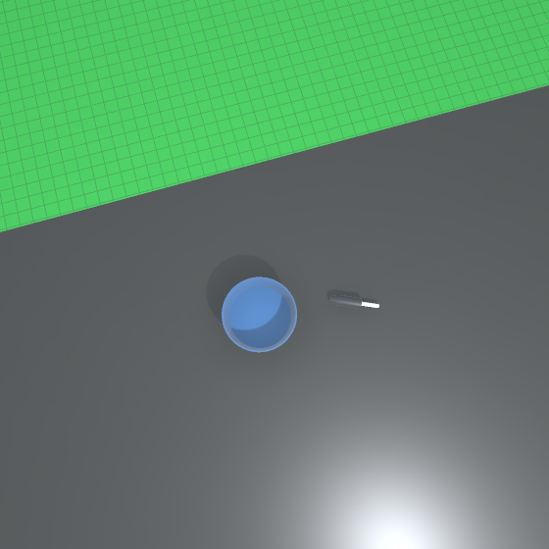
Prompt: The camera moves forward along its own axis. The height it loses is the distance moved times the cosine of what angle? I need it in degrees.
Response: 11

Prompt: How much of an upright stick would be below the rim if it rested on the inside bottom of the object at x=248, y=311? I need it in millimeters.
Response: 27

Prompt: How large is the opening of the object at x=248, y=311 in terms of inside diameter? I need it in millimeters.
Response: 68

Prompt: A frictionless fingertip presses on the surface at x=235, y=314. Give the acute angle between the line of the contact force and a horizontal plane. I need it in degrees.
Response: 89

